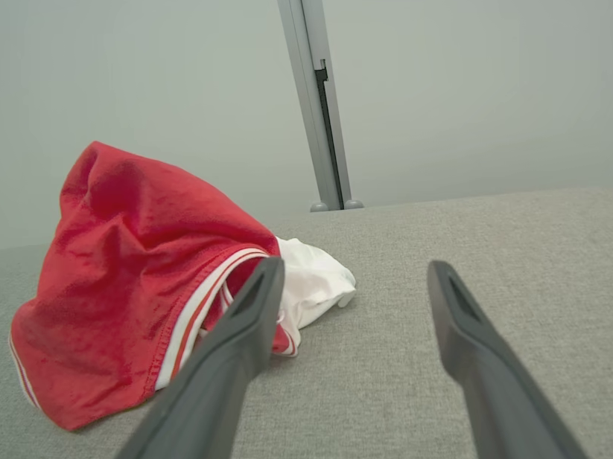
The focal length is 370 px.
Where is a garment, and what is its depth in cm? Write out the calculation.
Pixel: (158, 248)
Endpoints: (25, 391), (200, 179)
Size in the image = √((200 − 25)² + (391 − 179)²) = 275 px
Actual size ≈ 16.0 cm
Distance from the camera = focal length × actual size / size in the image = 370 × 16.0 / 275 = 21.5 cm
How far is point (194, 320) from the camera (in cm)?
21.5
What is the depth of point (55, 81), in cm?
65.0
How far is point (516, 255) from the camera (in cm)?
30.7
